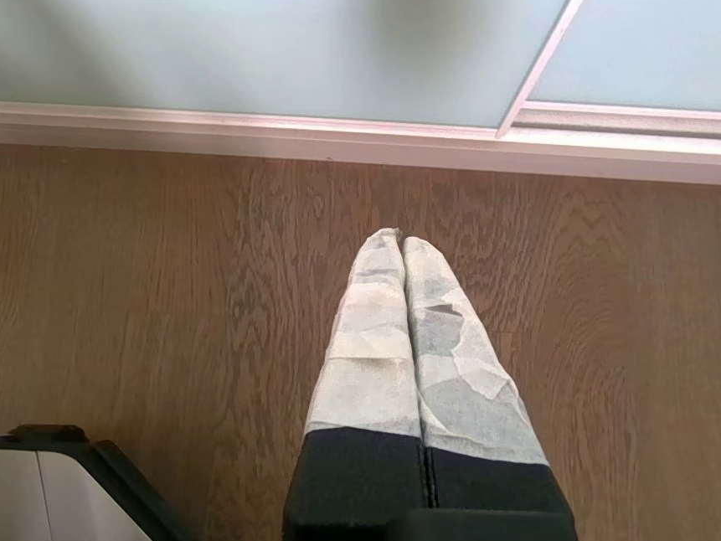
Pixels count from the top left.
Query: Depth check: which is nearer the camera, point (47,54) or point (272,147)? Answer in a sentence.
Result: It's point (47,54).
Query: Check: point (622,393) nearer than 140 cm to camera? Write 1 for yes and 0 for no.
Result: 1
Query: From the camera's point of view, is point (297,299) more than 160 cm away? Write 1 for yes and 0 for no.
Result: 0
